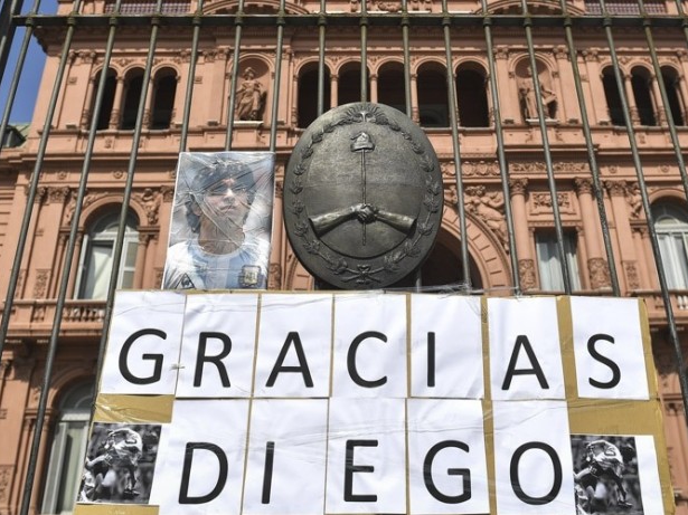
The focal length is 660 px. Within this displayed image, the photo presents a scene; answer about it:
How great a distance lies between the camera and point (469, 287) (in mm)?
3832

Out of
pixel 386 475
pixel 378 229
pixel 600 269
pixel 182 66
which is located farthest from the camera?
pixel 182 66

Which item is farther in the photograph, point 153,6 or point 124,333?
point 153,6

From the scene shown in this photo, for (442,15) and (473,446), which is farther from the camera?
(442,15)

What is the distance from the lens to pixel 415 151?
4.28m

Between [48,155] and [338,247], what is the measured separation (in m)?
16.2

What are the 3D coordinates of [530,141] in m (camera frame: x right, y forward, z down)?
(5.14, 17.82, -3.20)

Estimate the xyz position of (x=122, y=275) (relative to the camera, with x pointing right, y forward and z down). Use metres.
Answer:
(-5.61, 17.22, 0.46)

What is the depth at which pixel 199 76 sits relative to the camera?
19.5 meters

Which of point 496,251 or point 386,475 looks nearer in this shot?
point 386,475

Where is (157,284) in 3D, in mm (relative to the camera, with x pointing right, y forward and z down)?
(-4490, 16289, 648)

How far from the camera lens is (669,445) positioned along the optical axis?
569 inches

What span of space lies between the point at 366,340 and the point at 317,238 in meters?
0.76

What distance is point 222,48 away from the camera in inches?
770

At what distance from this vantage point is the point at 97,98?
15.7 feet

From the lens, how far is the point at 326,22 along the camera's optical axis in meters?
4.63

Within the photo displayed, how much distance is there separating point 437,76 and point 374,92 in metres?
3.09

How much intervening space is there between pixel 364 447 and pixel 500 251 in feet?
45.5

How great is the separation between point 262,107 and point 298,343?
52.7 ft

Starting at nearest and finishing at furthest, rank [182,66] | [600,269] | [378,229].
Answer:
1. [378,229]
2. [600,269]
3. [182,66]

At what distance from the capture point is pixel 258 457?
3.49 m

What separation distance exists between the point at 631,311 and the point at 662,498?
3.39 ft

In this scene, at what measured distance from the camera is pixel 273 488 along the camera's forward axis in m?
3.42
